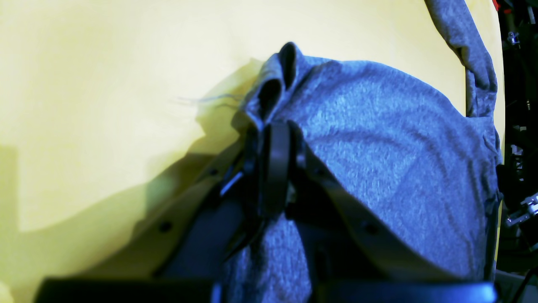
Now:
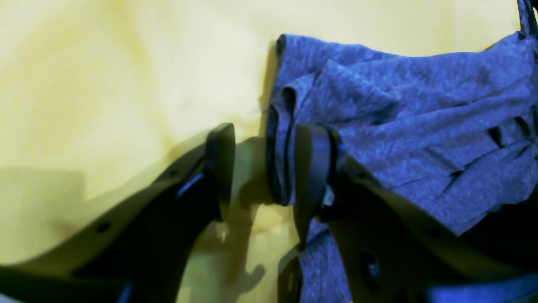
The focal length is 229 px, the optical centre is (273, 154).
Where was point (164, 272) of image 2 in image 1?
on the gripper
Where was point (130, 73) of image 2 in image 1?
out of view
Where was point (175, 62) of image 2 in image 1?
out of view
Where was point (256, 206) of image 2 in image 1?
out of view
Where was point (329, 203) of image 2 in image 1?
on the gripper
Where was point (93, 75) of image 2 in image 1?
out of view
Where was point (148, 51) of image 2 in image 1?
out of view
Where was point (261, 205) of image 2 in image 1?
out of view
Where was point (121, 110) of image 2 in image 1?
out of view
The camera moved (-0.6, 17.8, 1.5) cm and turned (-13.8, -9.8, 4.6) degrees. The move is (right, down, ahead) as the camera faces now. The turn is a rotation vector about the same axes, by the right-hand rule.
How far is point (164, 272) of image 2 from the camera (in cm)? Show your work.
Match in image 1: it moves with the camera, so can't triangulate
Depth by eye ≈ 7.2 cm
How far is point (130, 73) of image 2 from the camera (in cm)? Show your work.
Match in image 1: out of view, so can't triangulate
Depth by eye ≈ 10.8 cm
